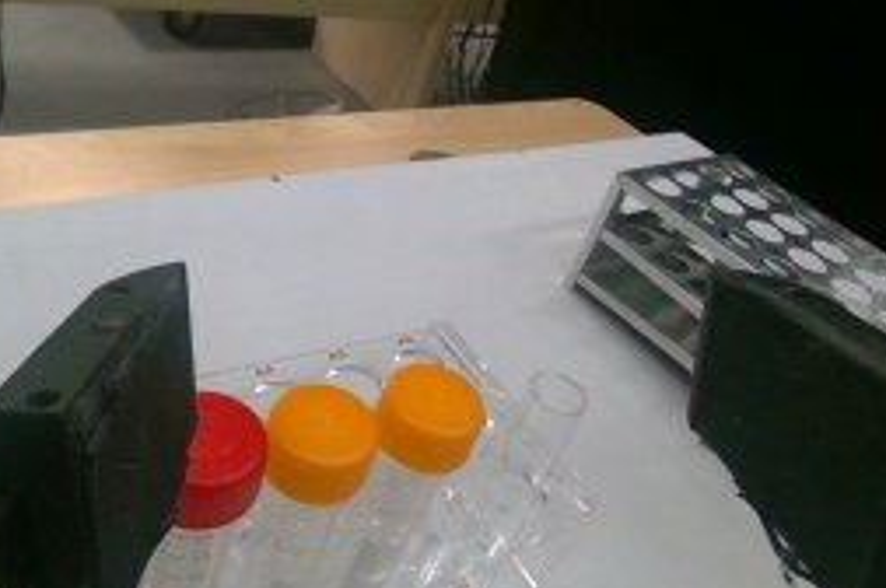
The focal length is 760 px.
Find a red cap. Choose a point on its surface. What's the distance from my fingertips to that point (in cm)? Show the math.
Where the fingertips would meet: at (435, 318), depth ≈ 11.2 cm
Red cap: at (225, 453), depth ≈ 12.1 cm
Ahead = object depth − fingertip depth = 12.1 − 11.2 = 0.9 cm
Right of the fingertips ≈ -3.2 cm
Down from the fingertips ≈ 2.1 cm
Straight-line distance = √(ahead² + right² + down²) = √(0.9² + (-3.2)² + 2.1²) = 3.9 cm
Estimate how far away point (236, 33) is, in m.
2.402
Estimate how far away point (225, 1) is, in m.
1.595
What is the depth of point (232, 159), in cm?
48.1
